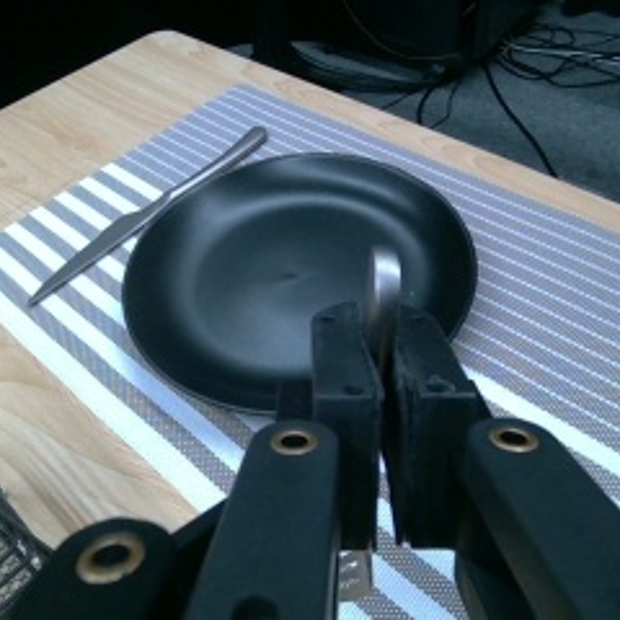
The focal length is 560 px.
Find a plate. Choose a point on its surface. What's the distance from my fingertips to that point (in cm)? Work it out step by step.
Where the fingertips would meet: pixel (366, 342), depth: about 11.2 cm
Plate: pixel (280, 264), depth: about 36.2 cm
Forward = object depth - fingertip depth = 36.2 - 11.2 = 25.0 cm
Right of the fingertips: about -3.6 cm
Down from the fingertips: about -3.5 cm
Distance = sqrt(forward^2 + right^2 + down^2) = sqrt(25.0^2 + (-3.6)^2 + (-3.5)^2) = 25.5 cm
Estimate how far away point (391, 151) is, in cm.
44.3
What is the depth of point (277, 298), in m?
0.345
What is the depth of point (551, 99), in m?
1.560
